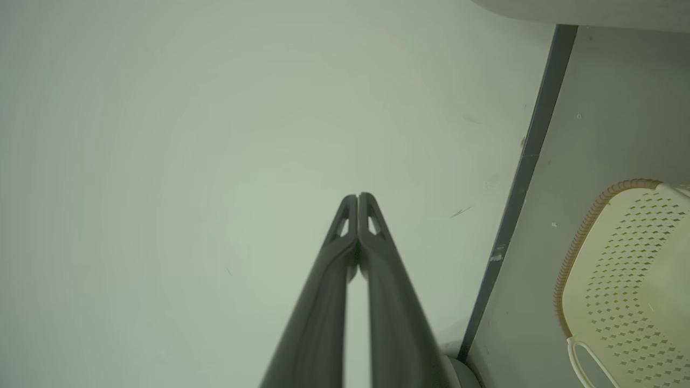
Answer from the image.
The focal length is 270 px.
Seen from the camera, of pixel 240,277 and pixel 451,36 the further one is pixel 240,277.
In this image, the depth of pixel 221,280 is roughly 0.738 m.
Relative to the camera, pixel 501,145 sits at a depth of 0.567 m.
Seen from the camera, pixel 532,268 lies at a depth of 0.652 m.
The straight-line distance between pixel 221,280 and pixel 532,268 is 0.817 m.
